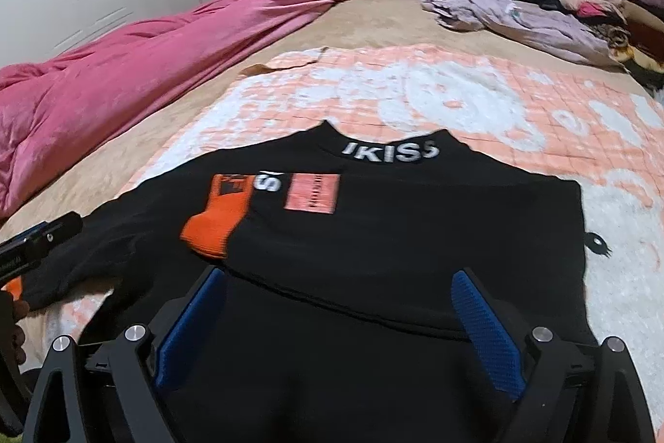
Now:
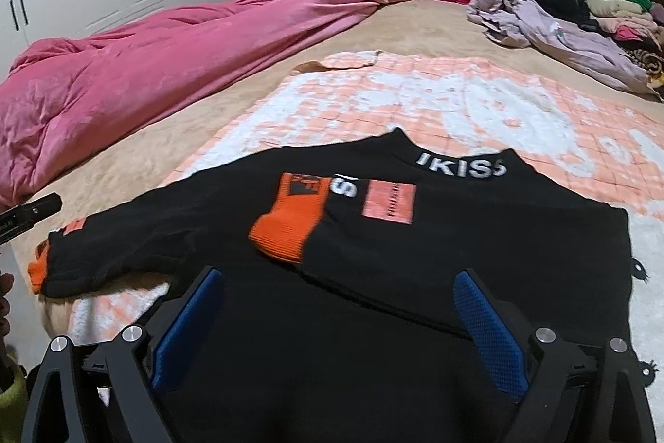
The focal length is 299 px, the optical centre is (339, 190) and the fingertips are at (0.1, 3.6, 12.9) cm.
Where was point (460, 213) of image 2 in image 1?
[385, 199]
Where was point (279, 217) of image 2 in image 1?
[208, 217]
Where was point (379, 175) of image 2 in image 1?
[304, 168]
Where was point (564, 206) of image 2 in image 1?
[504, 183]
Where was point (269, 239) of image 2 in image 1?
[198, 237]
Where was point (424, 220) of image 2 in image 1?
[349, 209]
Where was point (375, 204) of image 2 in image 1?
[297, 196]
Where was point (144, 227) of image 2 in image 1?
[99, 237]
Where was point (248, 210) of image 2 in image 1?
[185, 212]
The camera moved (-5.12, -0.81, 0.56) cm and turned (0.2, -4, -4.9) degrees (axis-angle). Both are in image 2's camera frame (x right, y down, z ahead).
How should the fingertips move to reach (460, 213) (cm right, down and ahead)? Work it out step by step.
Same point in image 1: (385, 199)
Lens distortion: too large to triangulate
Depth by eye ≈ 25.0 cm
Right of the camera ≈ 10.8 cm
Down from the camera ≈ 2.1 cm
From the fingertips = (right, down, depth) − fingertips = (10.8, 2.1, 25.0) − (0.1, 3.6, 12.9) = (10.7, -1.5, 12.1) cm
Would the fingertips close on that exact spot? no
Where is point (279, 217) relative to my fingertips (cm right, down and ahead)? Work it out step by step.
Same point in image 1: (208, 217)
Lens distortion: too large to triangulate
Depth by eye ≈ 25.4 cm
Right of the camera = (x − centre x) × depth ÷ focal length = (279 − 339) × 25.4 ÷ 299 = -5.1 cm
Down from the camera = (y − centre y) × depth ÷ focal length = (217 − 190) × 25.4 ÷ 299 = 2.3 cm
From the fingertips = (right, down, depth) − fingertips = (-5.1, 2.3, 25.4) − (0.1, 3.6, 12.9) = (-5.2, -1.3, 12.5) cm
Would the fingertips close on that exact spot? no
